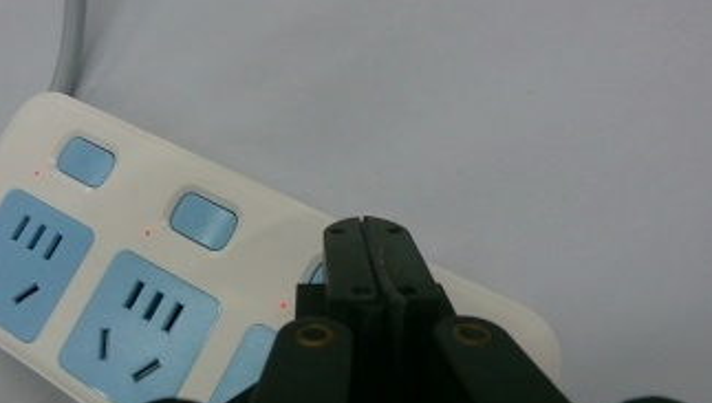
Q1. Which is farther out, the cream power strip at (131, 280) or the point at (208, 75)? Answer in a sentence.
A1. Of the pair the cream power strip at (131, 280) and the point at (208, 75), the one farther out is the point at (208, 75).

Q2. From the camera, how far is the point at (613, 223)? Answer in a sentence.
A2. Looking through the camera, the point at (613, 223) is about 143 mm away.

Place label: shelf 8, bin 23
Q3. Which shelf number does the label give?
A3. Shelf 8

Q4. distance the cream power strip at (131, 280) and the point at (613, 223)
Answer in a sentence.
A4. A straight line from the cream power strip at (131, 280) to the point at (613, 223) would be 135 mm long.

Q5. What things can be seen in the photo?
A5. A power strip with sockets and switches, its cable, and a robot gripper are in view.

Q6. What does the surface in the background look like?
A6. A plain, pale grey surface

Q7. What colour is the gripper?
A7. The gripper is black.

